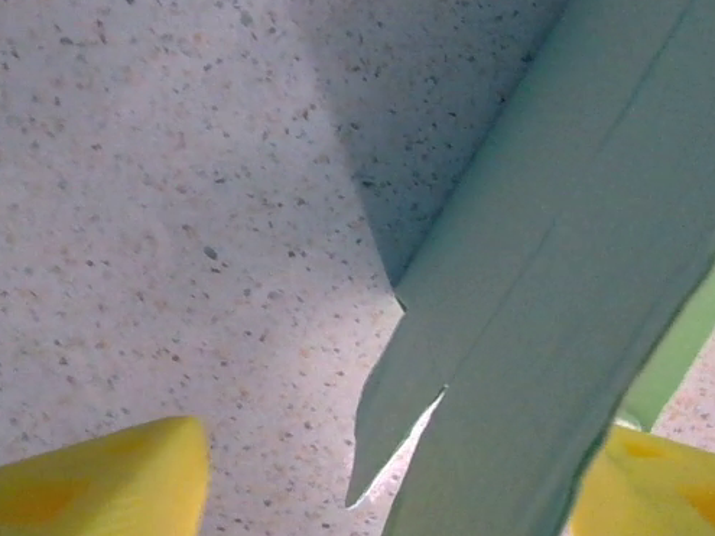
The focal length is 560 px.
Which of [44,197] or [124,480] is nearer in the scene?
[124,480]

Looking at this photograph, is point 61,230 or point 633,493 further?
point 61,230

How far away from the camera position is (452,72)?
0.706ft

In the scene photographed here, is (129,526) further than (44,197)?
No

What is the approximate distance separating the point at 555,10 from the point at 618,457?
198 mm

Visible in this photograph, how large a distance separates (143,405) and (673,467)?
0.187 meters

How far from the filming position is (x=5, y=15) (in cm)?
18.4

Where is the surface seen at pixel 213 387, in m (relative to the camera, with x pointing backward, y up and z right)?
(-0.217, -0.045, -0.055)

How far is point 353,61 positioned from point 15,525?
0.182m

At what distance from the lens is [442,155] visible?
8.65 inches

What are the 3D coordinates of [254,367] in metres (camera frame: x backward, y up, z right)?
(-0.219, -0.038, -0.039)

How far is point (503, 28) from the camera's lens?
0.709ft

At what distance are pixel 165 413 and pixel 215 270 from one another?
5.7 centimetres

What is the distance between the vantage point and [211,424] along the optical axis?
0.719ft

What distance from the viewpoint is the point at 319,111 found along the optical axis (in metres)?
0.208

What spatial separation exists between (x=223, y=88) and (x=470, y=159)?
0.098m

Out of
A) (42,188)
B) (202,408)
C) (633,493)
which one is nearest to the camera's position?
(633,493)

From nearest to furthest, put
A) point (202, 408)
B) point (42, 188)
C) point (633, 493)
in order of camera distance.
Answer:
point (633, 493)
point (42, 188)
point (202, 408)

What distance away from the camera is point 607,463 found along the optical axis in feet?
0.250

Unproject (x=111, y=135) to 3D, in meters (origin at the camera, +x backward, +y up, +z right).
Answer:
(-0.196, 0.047, -0.086)

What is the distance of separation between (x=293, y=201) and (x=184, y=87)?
2.21 inches

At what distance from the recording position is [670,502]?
0.065 metres

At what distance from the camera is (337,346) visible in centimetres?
22.4
